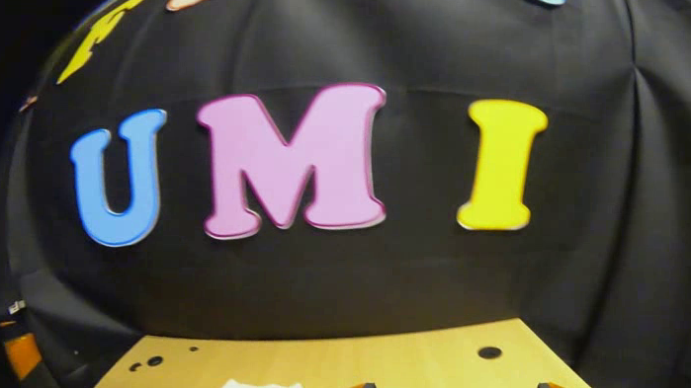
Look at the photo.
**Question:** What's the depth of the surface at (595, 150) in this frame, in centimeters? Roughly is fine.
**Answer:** Around 56 centimeters

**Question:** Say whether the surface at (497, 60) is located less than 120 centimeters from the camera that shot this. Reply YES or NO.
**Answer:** YES

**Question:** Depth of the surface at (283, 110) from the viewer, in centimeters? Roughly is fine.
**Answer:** Around 58 centimeters

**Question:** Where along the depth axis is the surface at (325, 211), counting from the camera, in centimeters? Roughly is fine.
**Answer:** Around 60 centimeters

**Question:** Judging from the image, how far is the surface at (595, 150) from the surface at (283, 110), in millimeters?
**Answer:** Around 683 millimeters

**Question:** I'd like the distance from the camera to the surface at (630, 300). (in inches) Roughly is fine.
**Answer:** Around 19 inches

